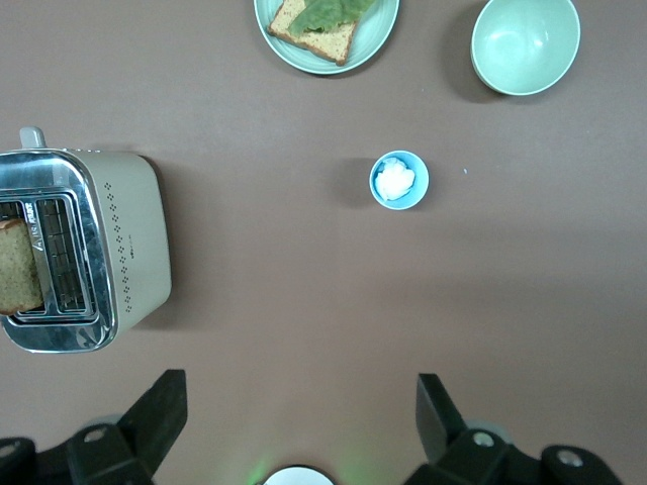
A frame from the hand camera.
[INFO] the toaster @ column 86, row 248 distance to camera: 0.456 m.
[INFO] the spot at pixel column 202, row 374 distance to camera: 0.679 m.
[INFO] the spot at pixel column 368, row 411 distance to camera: 0.676 m.
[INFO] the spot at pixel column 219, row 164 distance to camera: 0.603 m.
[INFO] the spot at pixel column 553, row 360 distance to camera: 0.638 m.
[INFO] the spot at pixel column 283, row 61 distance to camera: 0.568 m.
